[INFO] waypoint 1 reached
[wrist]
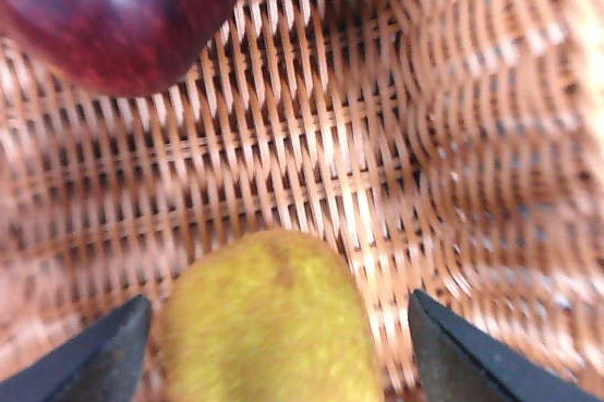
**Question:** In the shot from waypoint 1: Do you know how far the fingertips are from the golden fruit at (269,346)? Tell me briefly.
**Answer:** Roughly 0.5 in.

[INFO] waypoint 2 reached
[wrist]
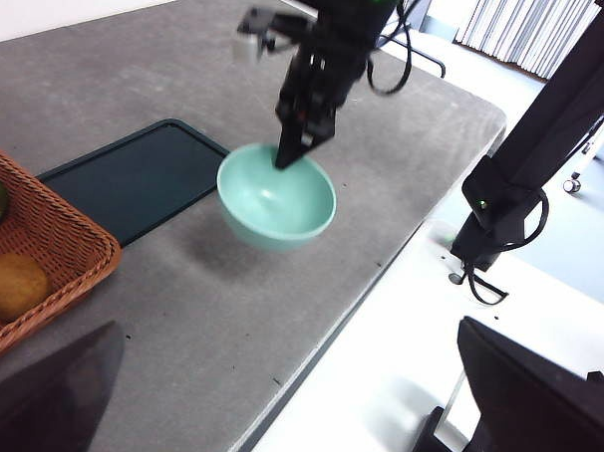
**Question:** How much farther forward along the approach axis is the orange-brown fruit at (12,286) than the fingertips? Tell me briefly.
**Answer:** About 10.5 in.

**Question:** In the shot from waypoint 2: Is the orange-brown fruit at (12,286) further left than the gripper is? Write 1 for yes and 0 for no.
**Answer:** 1

